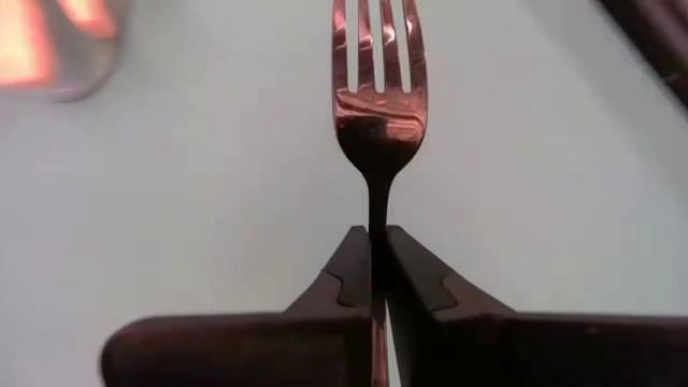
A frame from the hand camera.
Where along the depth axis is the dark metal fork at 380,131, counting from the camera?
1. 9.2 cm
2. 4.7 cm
1. 9.2 cm
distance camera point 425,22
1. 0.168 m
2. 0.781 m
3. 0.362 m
1. 0.168 m
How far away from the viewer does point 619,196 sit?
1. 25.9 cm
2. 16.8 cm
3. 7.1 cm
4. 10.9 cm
2. 16.8 cm
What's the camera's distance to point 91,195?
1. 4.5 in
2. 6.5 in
2. 6.5 in
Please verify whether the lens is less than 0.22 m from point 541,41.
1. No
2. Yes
2. Yes
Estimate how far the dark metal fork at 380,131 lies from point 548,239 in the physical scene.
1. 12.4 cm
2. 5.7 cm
1. 12.4 cm
